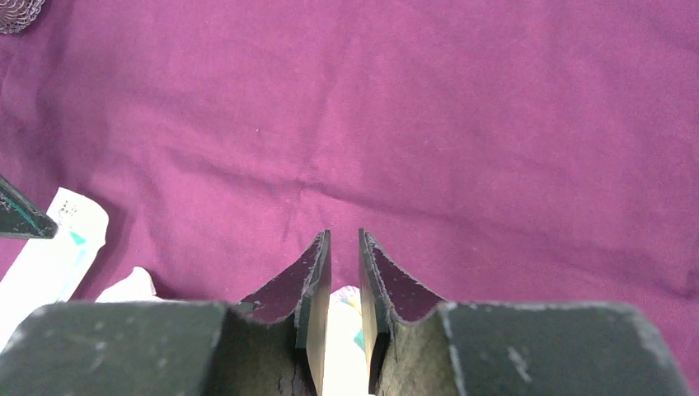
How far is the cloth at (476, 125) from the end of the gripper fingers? Approx. 0.15 meters
